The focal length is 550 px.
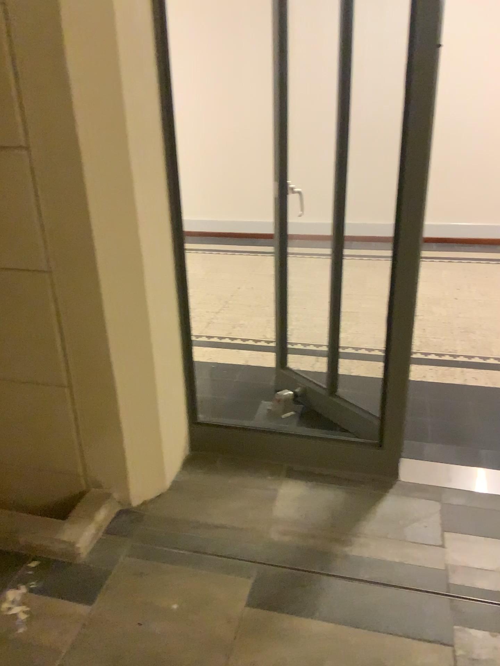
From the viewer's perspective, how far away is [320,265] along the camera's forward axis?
3.26m

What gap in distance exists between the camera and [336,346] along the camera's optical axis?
2508mm

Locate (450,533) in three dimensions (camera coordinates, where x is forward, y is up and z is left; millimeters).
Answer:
(1928, -725, -703)

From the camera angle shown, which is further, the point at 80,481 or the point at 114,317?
the point at 80,481

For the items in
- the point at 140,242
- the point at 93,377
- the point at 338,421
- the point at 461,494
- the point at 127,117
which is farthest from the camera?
the point at 338,421

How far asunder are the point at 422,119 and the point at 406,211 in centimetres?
29

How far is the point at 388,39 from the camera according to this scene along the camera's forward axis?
1.72 m

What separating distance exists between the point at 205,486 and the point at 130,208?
1.13 metres

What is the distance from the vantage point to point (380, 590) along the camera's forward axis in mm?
1714

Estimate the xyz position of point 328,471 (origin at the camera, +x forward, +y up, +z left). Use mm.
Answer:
(2270, -597, -325)

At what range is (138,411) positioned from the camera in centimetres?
200

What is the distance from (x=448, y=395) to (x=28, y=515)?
6.60 feet

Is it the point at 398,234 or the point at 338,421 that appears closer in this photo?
the point at 398,234

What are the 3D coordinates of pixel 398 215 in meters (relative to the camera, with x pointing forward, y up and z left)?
(1.87, 0.37, -0.51)

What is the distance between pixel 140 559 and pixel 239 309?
8.19ft

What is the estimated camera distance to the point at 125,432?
6.57 feet

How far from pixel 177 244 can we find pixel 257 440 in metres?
0.90

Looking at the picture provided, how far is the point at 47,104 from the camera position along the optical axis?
162cm

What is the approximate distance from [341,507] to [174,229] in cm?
121

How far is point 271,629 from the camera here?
160 centimetres

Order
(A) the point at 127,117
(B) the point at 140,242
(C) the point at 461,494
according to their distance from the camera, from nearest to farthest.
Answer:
(A) the point at 127,117, (B) the point at 140,242, (C) the point at 461,494

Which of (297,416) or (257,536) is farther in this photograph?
(297,416)

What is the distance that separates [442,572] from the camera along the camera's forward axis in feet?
5.79
